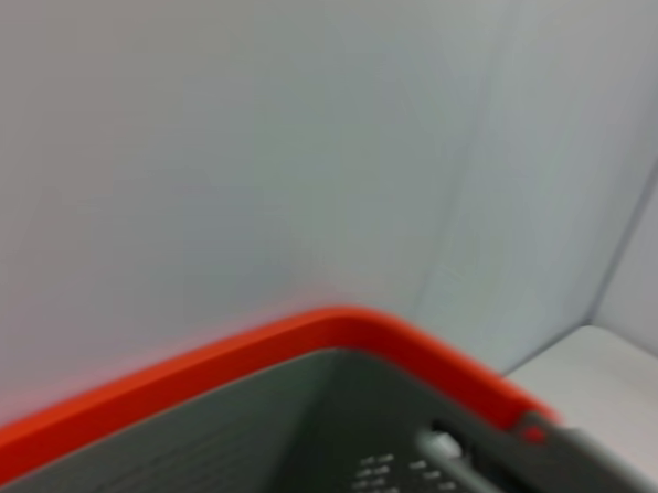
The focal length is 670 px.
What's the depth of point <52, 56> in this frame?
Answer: Around 21.1 cm.
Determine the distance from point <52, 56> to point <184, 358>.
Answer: Around 15.4 cm.
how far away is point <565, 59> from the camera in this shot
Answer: Around 42.5 cm.
